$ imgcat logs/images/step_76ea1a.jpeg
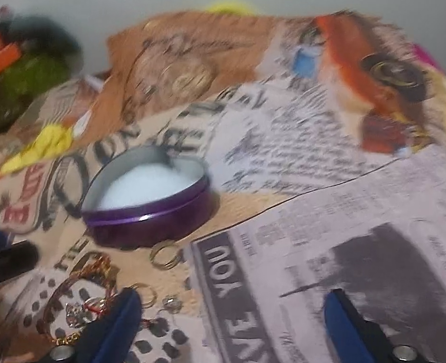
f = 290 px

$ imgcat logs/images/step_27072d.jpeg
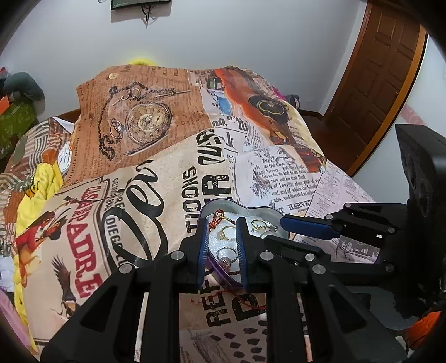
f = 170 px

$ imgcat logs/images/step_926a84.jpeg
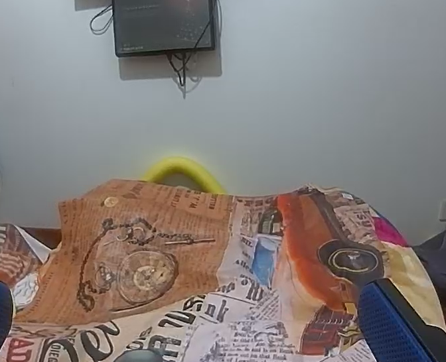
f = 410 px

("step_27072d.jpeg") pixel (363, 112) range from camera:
128.4 centimetres
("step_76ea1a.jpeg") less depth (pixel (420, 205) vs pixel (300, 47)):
pixel (420, 205)
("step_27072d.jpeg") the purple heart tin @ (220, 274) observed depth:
13.8 centimetres
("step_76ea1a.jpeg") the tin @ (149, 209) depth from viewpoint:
19.4 centimetres
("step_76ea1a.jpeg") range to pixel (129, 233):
19.9 centimetres
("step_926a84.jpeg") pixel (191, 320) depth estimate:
57.2 centimetres
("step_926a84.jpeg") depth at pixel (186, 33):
147.8 centimetres
